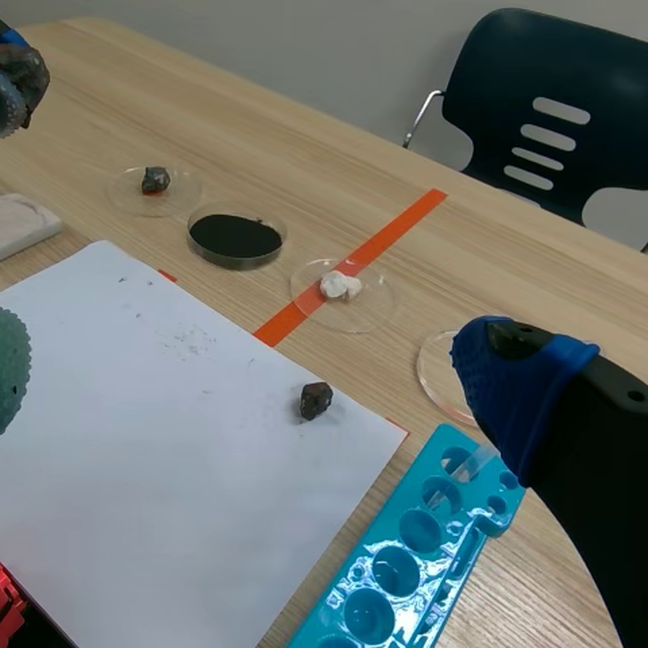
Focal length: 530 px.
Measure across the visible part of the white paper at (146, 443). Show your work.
Physical size ≈ 21.7 cm
Edges: (41, 607), (227, 320)
Apparent size = √((227 - 41)² + (607 - 320)²) = 342 px
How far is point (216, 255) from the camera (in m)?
0.45
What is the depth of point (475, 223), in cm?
56.1
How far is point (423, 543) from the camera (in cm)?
23.1
